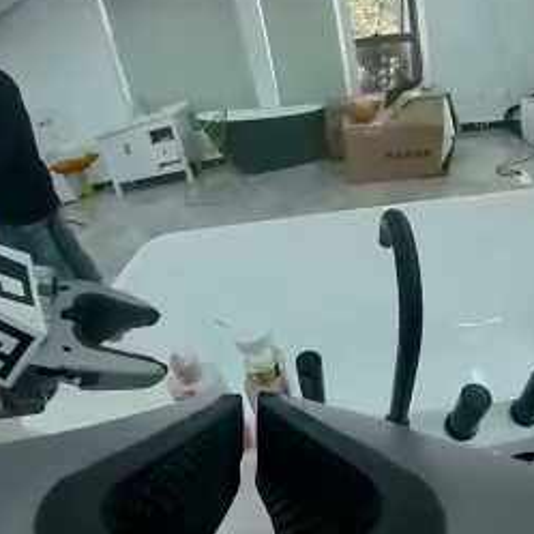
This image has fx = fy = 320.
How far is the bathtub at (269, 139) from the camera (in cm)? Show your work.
Actual span: about 98.2 cm
Edges: (223, 143), (324, 135)
Span in the image = sqrt((324 - 223)^2 + (143 - 135)^2) = 101 px
Distance from the camera = focal length * actual span / span in the image = 320 * 98.2 / 101 = 311.1 cm
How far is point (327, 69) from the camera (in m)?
3.333
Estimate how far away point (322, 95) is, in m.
3.479
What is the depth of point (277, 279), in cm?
100.9
